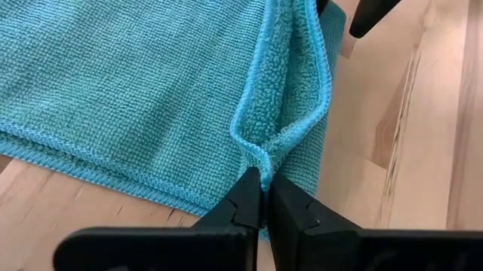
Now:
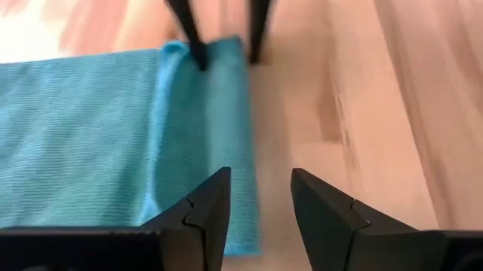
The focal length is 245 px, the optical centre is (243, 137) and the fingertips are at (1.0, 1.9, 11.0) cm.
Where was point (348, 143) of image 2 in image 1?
[392, 172]
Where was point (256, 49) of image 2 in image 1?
[358, 34]
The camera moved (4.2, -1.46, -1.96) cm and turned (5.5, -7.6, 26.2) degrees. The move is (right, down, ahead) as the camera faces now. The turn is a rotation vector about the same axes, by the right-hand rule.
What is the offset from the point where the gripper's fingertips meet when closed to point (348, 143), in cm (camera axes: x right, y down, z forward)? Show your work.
In image 1: (392, 172)
Lens distortion: small
Without the rotation = (392, 172) rotated by (-5.5, 7.6, -26.2) degrees = (446, 115)
Shift in x = 446 - 348 = 98 px
Pixels from centre = 446 - 243 = 203 px
Depth = (focal length * move right - pixels from centre * move ahead) / shift = (245 * 4.2 - 203 * (-1.96)) / 98 = (1029 - (-397.88)) / 98 = 1426.88 / 98 = 14.6 cm
Right of the camera = (x - centre x) * depth / focal length = (348 - 243) * 14.6 / 245 = 6.3 cm
Down from the camera = (y - centre y) * depth / focal length = (143 - 137) * 14.6 / 245 = 0.4 cm
From the fingertips = (right, down, depth) - fingertips = (6.3, 0.4, 14.6) - (1.0, 1.9, 11.0) = (5.3, -1.5, 3.6) cm
If I closed now, would that point be between the fingertips? no
